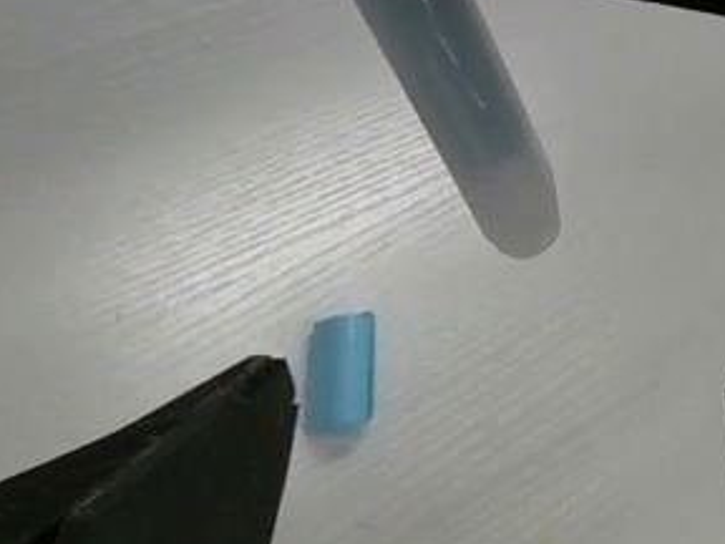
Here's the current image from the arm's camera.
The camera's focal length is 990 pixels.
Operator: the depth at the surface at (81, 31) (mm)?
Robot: I'd say 388 mm.
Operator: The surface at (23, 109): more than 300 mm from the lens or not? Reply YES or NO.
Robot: YES.
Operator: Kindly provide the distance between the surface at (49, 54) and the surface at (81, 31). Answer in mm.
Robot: Somewhere around 15 mm.
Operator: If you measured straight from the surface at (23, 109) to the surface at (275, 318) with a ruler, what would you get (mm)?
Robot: About 115 mm apart.
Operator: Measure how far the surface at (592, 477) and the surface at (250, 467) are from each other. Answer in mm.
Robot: Just about 260 mm.
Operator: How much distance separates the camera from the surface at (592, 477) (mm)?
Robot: Maybe 367 mm.
